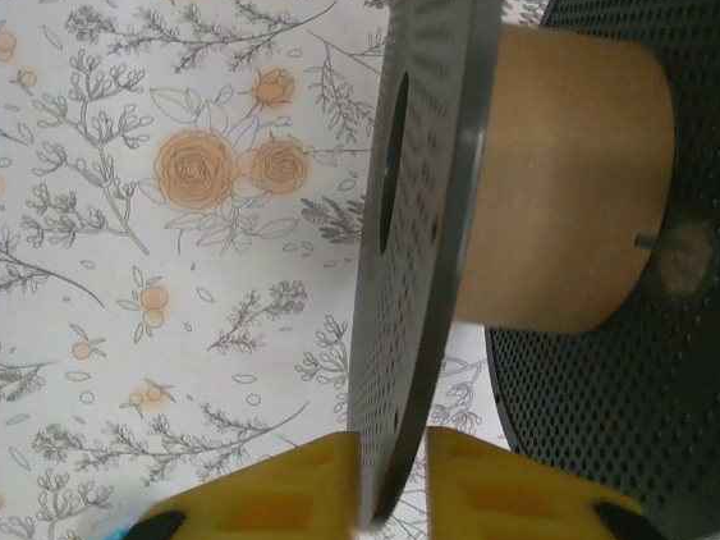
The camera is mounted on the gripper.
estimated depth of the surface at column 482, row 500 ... 2.8 in
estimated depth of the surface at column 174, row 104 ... 9.8 in
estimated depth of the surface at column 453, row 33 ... 2.5 in
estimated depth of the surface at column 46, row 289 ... 9.6 in
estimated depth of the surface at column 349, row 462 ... 3.1 in
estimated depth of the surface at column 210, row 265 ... 9.8 in
